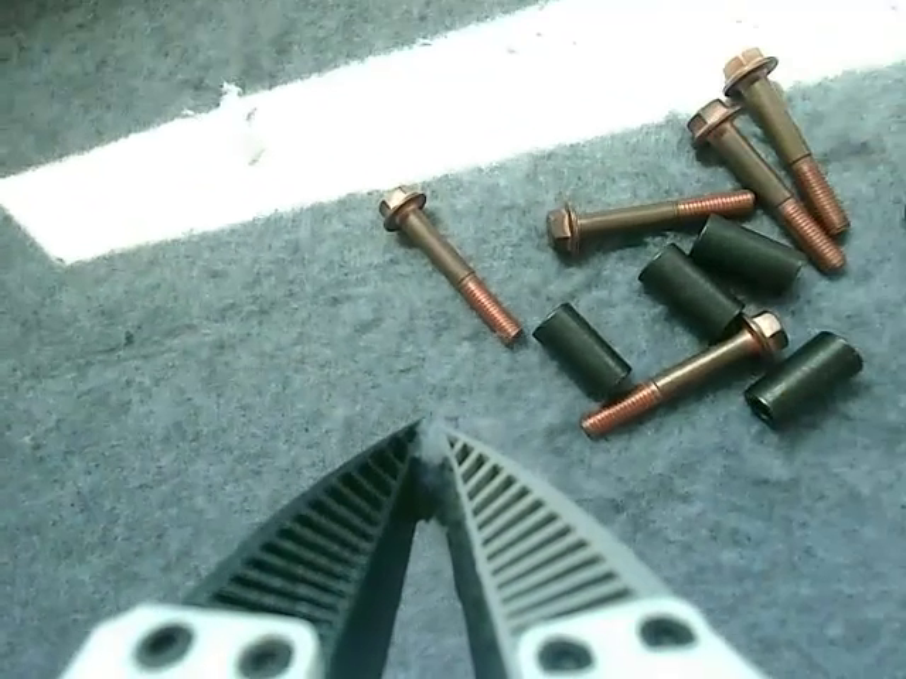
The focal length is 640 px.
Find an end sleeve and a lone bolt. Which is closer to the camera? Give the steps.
End sleeve: pixel (801, 378), depth ~ 21.3 cm
Lone bolt: pixel (450, 263), depth ~ 24.5 cm
Depths: 21.3 < 24.5
Closer to the camera: end sleeve
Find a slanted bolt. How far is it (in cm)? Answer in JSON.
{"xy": [688, 375], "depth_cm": 22.4}
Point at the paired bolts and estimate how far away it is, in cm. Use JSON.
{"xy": [770, 184], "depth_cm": 23.1}
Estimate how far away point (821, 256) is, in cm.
22.8
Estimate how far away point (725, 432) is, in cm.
22.7
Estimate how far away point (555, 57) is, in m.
0.263
